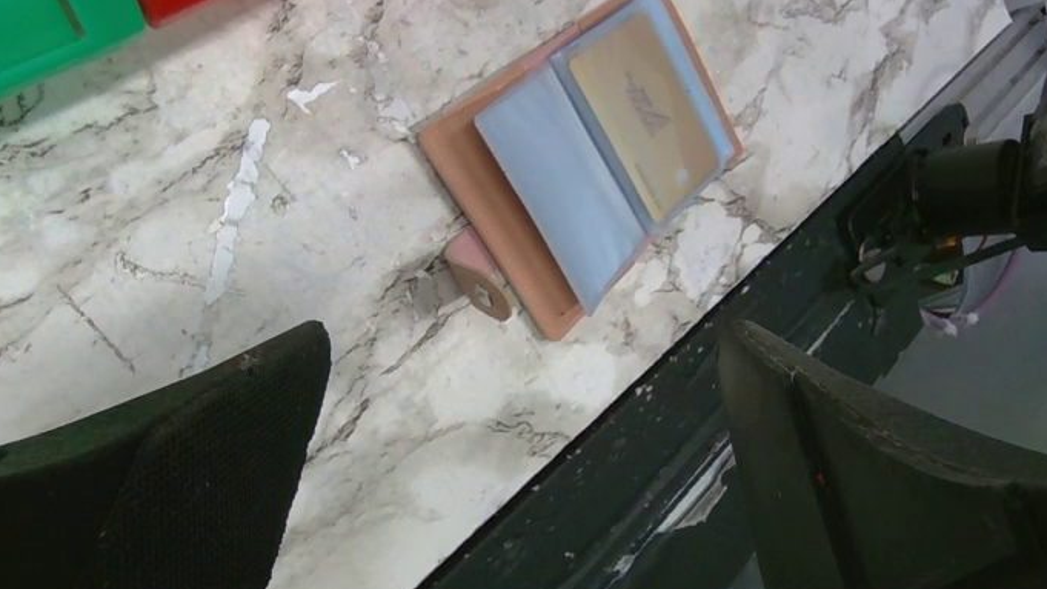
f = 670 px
Distance to the camera of the green bin at pixel 17,3, compared with the gold card at pixel 628,77: closer.
Horizontally in the image, the green bin at pixel 17,3 is, relative to the gold card at pixel 628,77, to the left.
